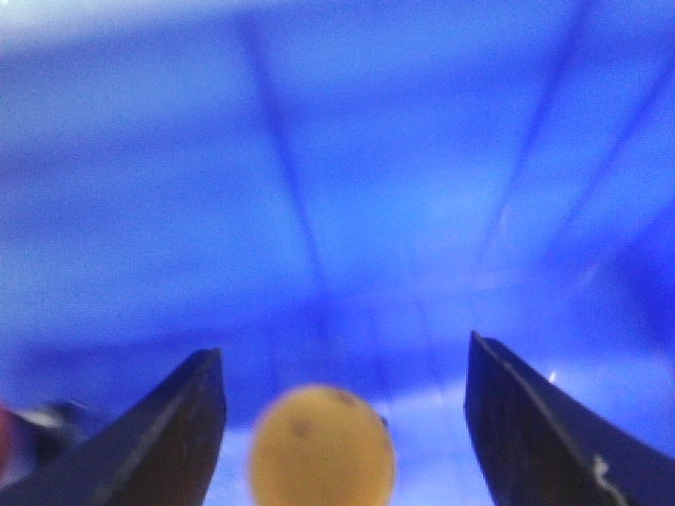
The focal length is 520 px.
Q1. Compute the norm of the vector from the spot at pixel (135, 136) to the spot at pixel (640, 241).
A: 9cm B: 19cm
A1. B

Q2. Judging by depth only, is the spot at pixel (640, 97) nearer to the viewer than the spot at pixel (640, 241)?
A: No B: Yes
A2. B

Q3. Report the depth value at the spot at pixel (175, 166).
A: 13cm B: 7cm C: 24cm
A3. A

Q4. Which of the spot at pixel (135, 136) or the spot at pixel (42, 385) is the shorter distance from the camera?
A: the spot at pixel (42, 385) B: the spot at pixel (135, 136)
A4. B

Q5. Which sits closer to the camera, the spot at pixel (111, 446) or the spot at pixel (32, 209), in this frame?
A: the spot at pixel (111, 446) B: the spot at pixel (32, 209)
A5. A

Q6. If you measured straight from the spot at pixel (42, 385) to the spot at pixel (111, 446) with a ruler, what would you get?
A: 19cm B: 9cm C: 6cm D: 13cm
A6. A

